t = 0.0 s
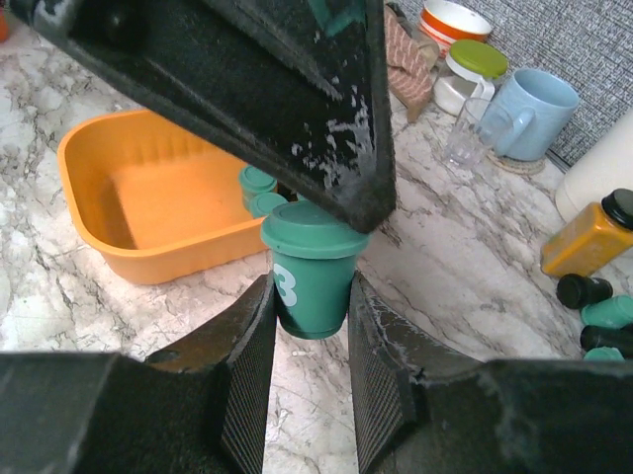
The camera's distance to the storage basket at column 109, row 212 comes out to 14.1 inches.
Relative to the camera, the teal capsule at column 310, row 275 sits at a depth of 4.8 inches.
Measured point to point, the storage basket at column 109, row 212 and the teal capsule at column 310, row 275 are 12.0 inches apart.
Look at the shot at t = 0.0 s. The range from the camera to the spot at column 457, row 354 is 3.0 inches.
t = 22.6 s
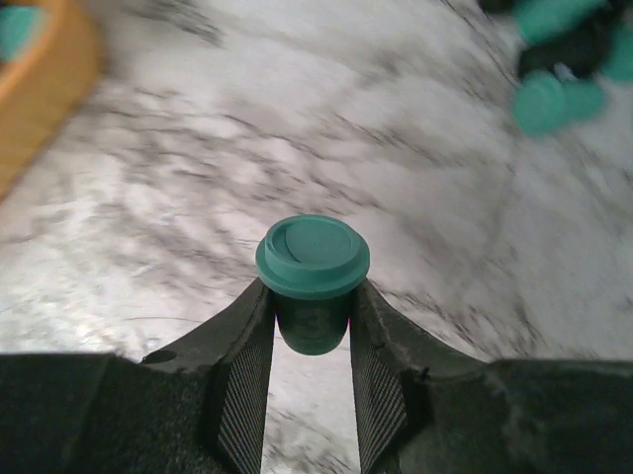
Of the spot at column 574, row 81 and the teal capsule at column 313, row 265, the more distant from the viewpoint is the spot at column 574, row 81.
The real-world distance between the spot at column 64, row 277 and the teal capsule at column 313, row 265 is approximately 8.6 inches.
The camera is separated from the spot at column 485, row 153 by 10.0 inches.
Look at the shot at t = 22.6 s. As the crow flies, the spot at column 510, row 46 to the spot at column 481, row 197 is 4.1 inches.
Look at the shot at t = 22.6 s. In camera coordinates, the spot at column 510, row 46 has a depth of 10.1 inches.
